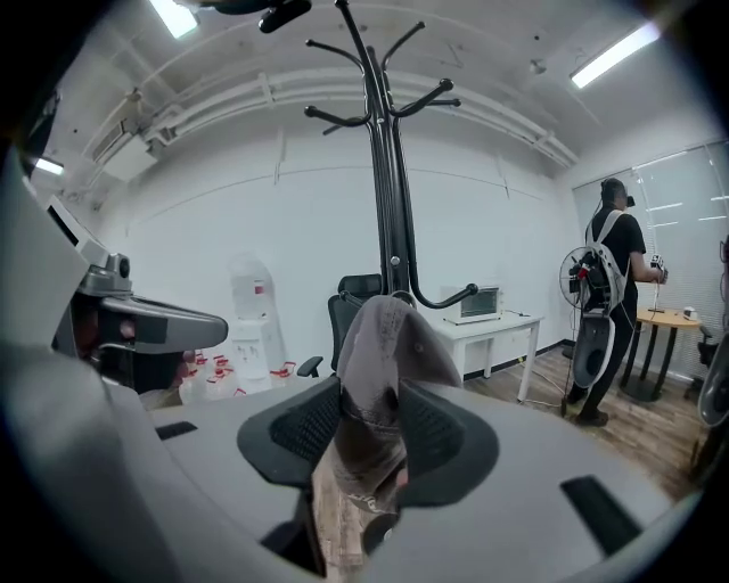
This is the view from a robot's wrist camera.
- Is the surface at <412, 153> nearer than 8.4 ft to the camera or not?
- Yes.
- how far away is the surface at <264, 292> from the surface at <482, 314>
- Around 5.7 ft.
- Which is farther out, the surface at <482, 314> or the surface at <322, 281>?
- The surface at <322, 281>.
